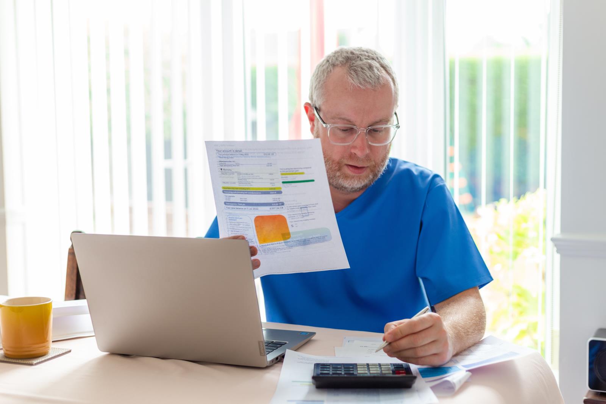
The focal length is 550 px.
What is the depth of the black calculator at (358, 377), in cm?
82.6
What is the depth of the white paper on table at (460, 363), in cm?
97.3
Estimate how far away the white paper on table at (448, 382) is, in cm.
84.7
